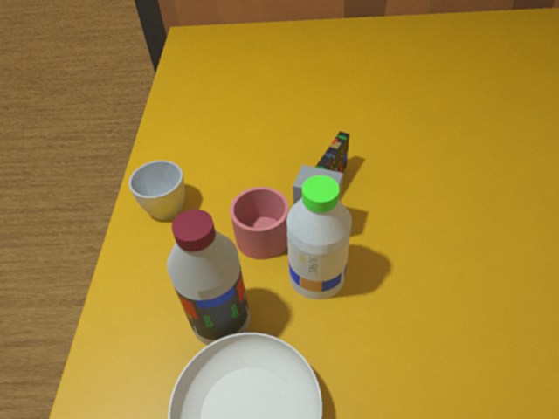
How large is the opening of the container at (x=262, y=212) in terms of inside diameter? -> about 53 millimeters
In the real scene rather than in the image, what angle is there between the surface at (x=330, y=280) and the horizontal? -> about 90°
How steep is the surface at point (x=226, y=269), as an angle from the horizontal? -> about 62°
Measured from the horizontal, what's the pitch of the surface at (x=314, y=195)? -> about 1°
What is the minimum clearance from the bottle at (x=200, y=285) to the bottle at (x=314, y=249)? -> about 50 millimeters
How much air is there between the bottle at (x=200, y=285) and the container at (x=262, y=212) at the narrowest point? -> about 46 millimeters
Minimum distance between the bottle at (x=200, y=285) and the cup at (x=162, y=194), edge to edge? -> about 108 millimeters
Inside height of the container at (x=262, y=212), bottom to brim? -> about 46 millimeters
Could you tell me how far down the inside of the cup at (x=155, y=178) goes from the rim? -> about 44 millimeters
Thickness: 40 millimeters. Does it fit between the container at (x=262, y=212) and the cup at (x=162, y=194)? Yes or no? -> yes
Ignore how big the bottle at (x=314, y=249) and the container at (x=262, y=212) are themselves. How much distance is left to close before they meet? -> about 18 millimeters
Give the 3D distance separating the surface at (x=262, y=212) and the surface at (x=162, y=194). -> about 130 millimeters
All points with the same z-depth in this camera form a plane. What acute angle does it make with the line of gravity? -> about 49°
